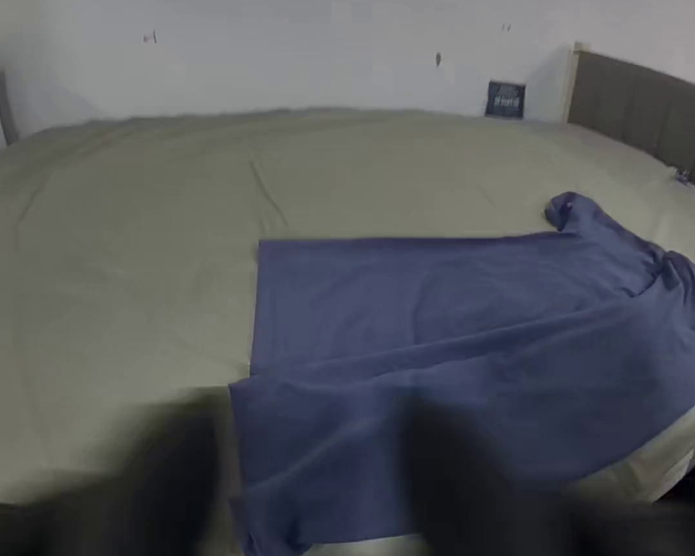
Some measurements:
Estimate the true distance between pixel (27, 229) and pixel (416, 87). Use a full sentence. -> The actual distance between pixel (27, 229) and pixel (416, 87) is close to 120.9 cm.
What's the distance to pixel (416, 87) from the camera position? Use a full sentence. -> Pixel (416, 87) lies at roughly 116.0 cm from the camera.
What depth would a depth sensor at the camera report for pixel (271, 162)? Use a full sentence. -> Pixel (271, 162) appears at a camera distance of 65.8 cm.
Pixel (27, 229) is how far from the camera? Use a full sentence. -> Relative to the camera, pixel (27, 229) sits at a depth of 42.6 cm.
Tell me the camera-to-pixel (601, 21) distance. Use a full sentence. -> The camera is separated from pixel (601, 21) by 106.7 cm.
